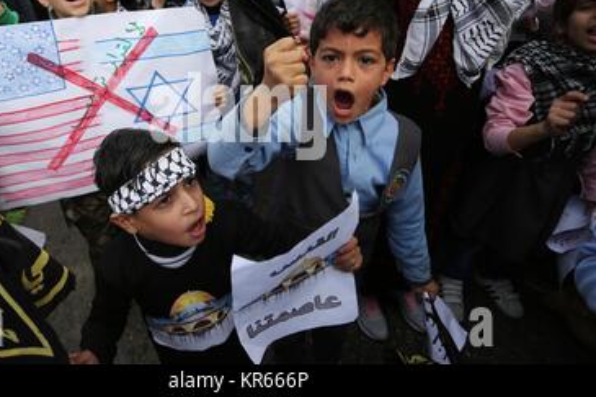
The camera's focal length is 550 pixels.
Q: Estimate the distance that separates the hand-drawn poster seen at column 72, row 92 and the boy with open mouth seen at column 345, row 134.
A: about 0.61 metres
